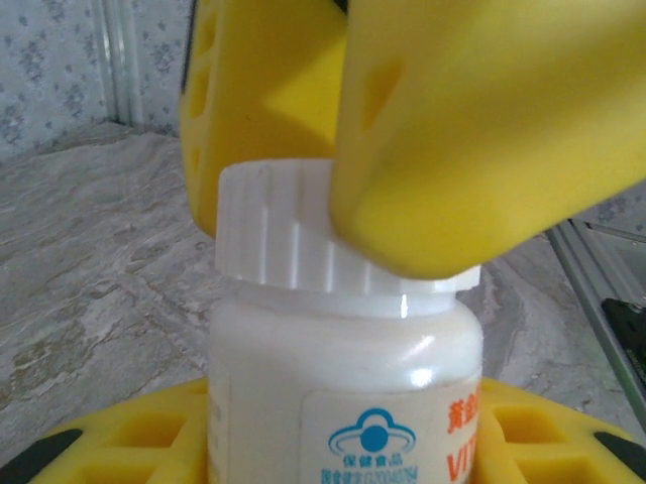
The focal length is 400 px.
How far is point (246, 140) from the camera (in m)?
0.074
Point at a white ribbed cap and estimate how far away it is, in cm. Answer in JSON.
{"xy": [283, 247], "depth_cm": 4.8}
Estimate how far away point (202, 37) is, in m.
0.082
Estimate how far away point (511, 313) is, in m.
0.430
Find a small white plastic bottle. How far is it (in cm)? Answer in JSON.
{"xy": [343, 372], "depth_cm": 4.7}
